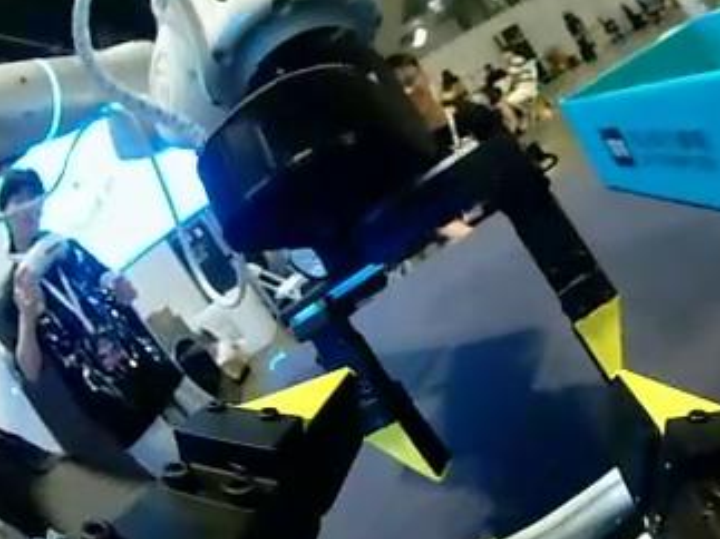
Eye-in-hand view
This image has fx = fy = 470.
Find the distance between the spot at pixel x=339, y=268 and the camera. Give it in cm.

approximately 20.6 centimeters

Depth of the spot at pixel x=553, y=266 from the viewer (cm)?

approximately 16.4 centimeters

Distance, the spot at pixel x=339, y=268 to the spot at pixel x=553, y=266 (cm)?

approximately 9.1 centimeters

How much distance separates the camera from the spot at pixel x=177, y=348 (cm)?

approximately 354.7 centimeters

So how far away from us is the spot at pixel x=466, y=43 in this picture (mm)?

approximately 6925 millimeters

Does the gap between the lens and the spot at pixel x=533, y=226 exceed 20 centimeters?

no

